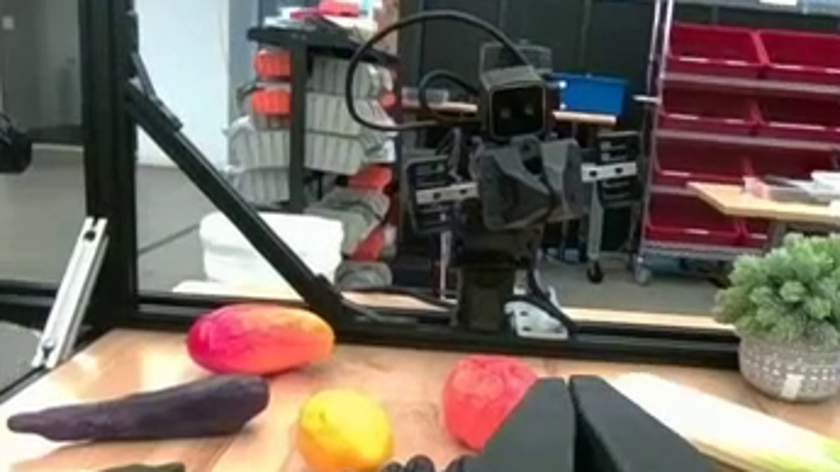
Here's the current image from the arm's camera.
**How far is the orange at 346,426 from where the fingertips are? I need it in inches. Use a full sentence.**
The straight-line distance between the gripper tips and the orange at 346,426 is 15.4 inches.

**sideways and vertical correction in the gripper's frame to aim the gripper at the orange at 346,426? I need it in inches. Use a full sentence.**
The in-plane displacement from the gripper axis to the orange at 346,426 amounts to 3.8 inches left and 8.0 inches down.

